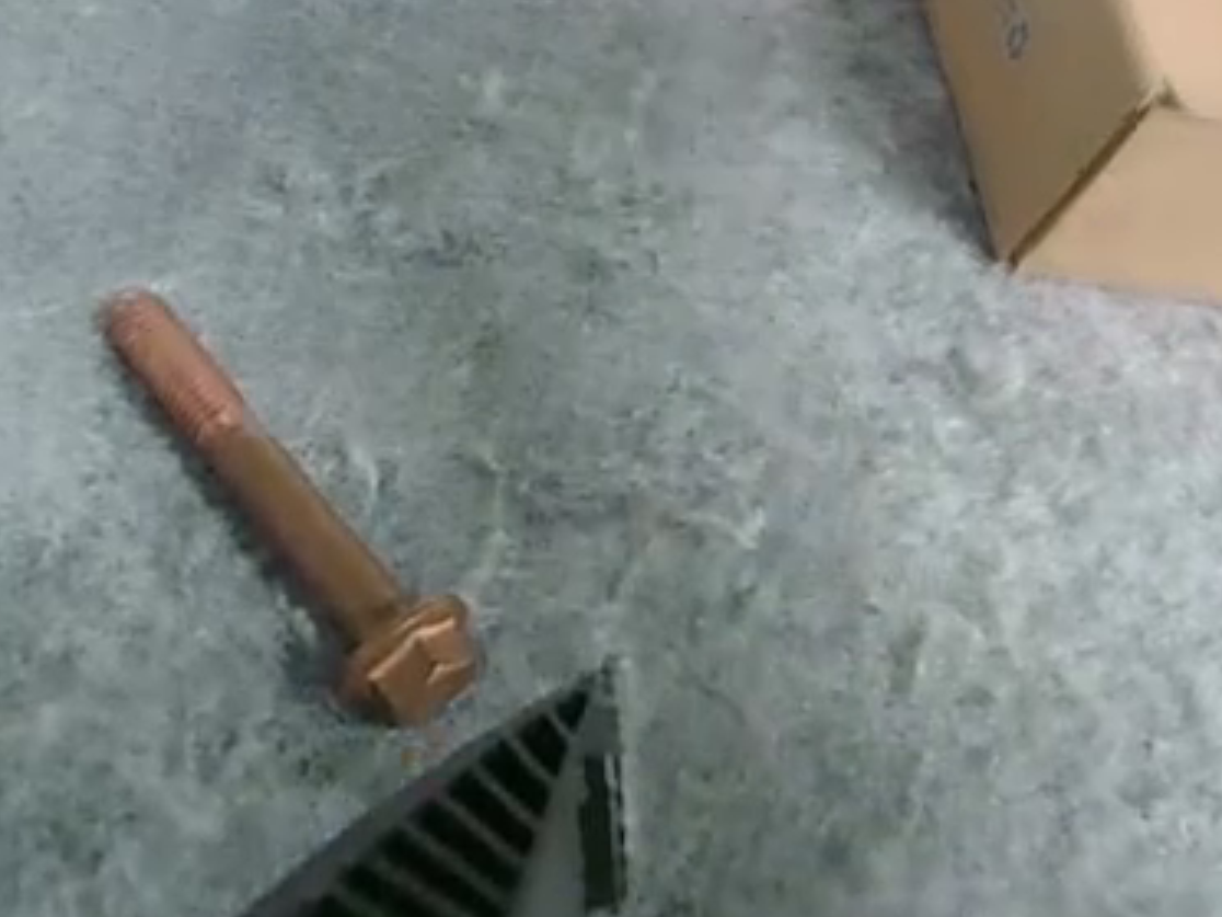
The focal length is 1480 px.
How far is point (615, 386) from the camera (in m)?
0.245
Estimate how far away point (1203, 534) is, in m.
0.280
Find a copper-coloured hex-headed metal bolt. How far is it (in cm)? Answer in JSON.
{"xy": [412, 662], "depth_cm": 19.2}
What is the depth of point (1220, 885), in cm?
24.0
